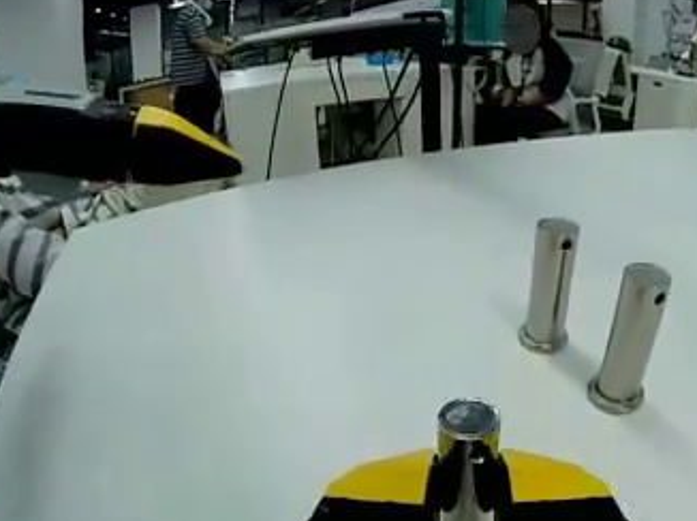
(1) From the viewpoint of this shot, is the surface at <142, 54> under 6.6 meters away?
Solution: Yes.
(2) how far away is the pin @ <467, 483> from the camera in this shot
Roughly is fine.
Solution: Around 0.1 meters.
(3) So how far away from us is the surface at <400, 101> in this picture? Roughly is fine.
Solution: Around 2.0 meters.
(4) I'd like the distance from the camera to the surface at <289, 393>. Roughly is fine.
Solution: Around 0.2 meters.
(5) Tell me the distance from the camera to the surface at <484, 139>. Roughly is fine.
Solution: Around 2.1 meters.
